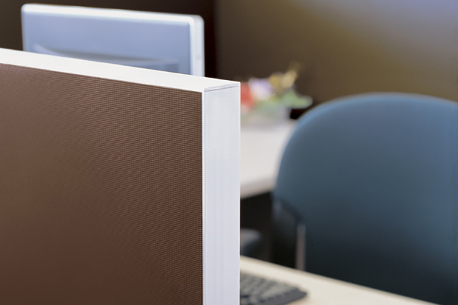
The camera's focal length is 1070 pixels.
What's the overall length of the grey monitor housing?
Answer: about 0.36 m
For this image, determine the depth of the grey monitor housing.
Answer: about 2.15 m
